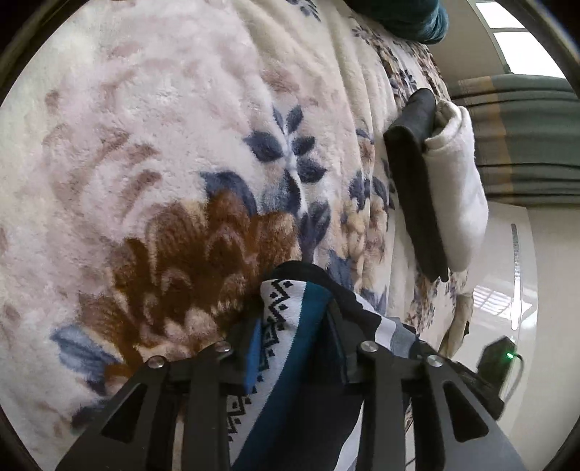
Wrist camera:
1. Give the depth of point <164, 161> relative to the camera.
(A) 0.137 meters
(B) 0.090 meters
B
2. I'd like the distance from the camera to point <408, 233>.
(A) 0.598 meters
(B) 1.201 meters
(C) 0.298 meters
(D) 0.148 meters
C
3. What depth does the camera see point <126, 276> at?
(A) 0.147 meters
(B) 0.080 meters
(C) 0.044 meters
B
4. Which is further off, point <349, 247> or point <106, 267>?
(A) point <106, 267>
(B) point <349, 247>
B
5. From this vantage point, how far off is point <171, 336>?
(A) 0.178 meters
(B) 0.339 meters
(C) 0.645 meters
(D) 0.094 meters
D
